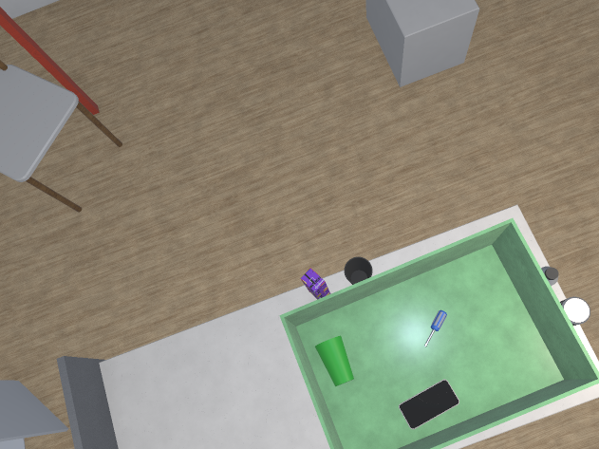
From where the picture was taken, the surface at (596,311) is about 222 cm away.
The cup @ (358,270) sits 151 cm from the camera.
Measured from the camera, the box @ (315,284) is 132 cm away.
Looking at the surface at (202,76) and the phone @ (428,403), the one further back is the surface at (202,76).
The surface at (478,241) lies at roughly 136 cm from the camera.
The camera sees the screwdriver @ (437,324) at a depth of 142 cm.
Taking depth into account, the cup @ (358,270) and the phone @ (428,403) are 39 cm apart.
